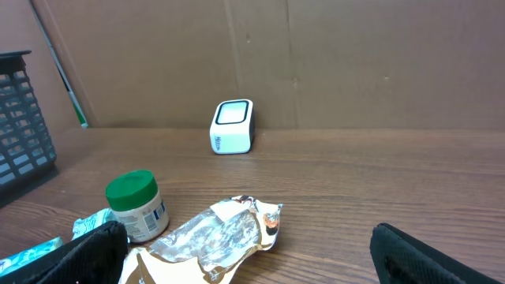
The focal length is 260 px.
(1) What length does the green-lidded jar located at 132,192 have in cm? Leave out the unit.
Solution: 9.8
(2) Depth of the basket located at 27,148 from the viewer in cm? Leave out the unit.
Solution: 53.5
